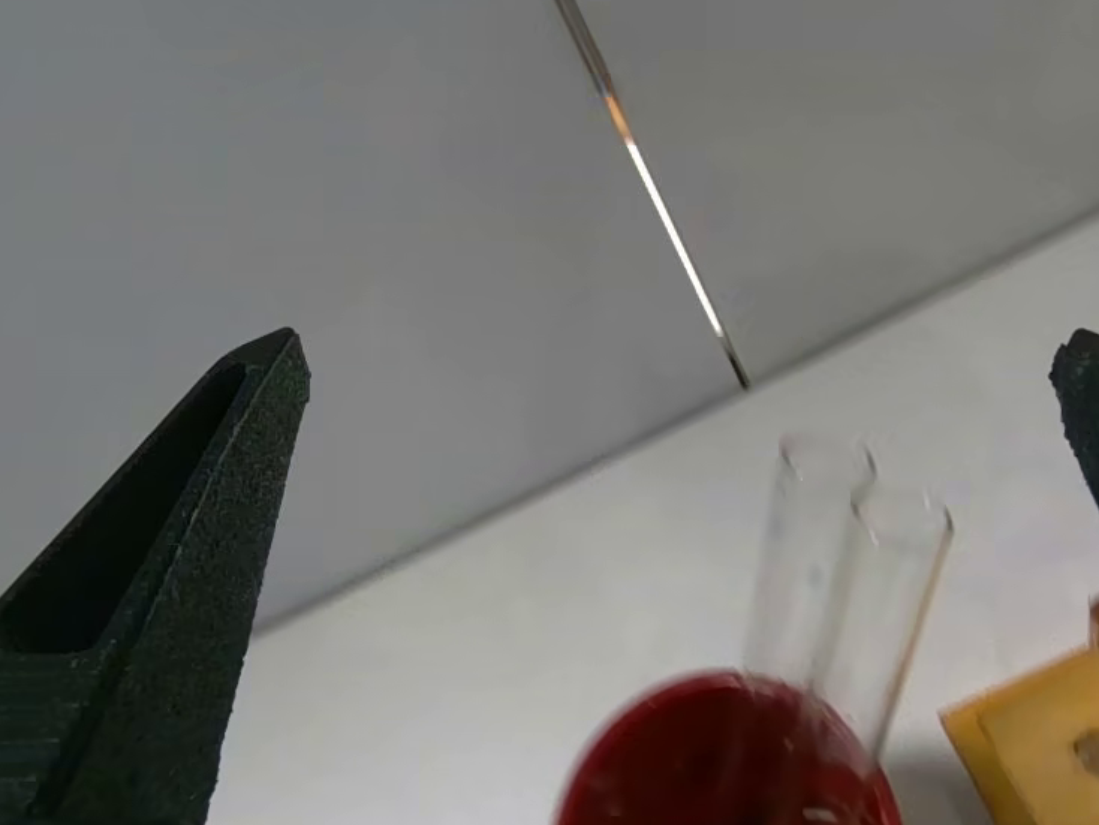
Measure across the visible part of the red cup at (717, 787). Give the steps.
Real size ≈ 7.6 cm
Opposite edges: (568, 787), (890, 789)
Size in pixels = √((890 − 568)² + (789 − 787)²) = 322 px
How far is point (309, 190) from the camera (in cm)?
29.1
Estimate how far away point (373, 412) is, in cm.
36.1
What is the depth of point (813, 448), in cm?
37.8
